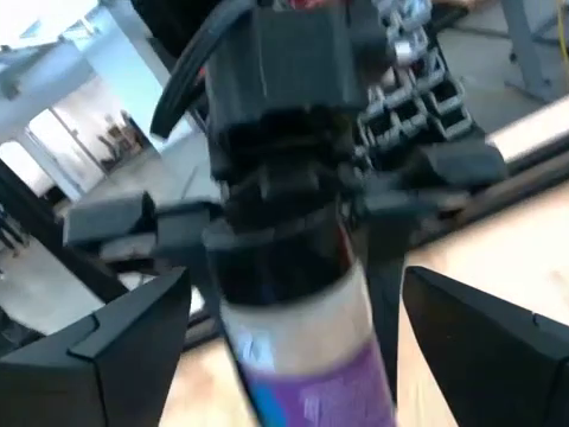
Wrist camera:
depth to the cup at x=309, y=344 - 11 cm.
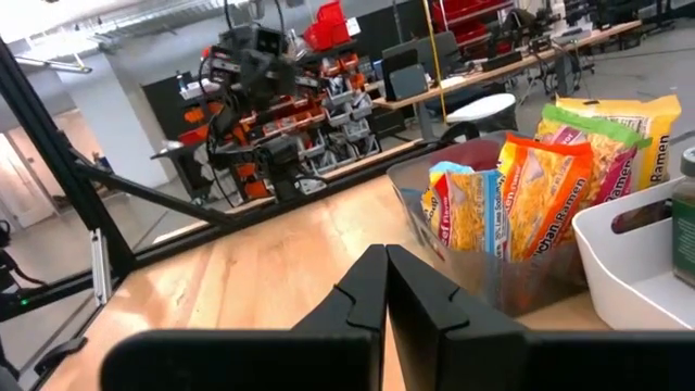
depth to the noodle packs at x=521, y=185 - 33 cm.
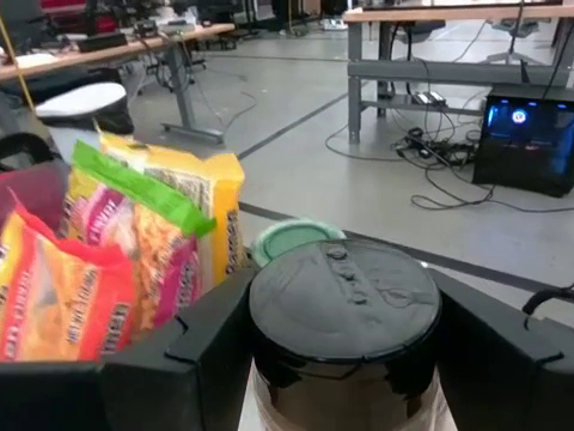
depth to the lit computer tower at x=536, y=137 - 185 cm.
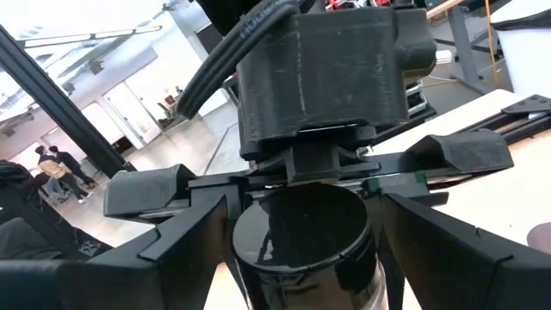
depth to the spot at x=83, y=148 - 50 cm.
